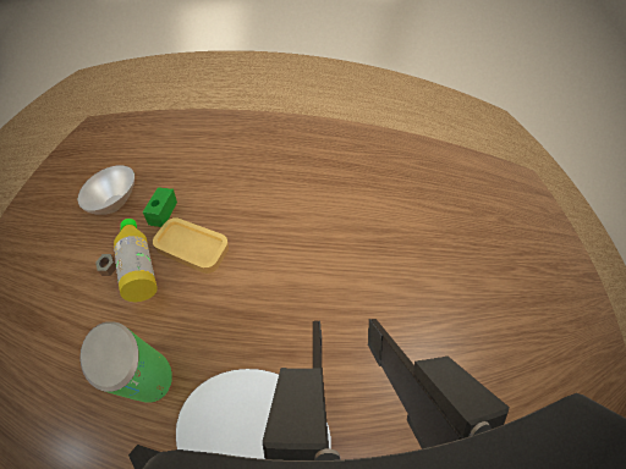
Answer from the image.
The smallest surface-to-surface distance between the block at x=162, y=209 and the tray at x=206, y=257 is 8 millimeters.
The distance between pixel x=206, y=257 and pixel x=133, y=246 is 115 millimeters.
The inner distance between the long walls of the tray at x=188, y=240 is 51 millimeters.
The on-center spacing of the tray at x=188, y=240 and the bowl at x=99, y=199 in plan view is 221 millimeters.
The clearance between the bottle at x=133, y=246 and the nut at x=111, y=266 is 14 millimeters.
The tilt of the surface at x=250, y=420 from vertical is 90 deg.
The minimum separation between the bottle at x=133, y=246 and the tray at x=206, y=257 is 10 millimeters.
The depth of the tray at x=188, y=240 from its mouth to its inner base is 8 millimeters.
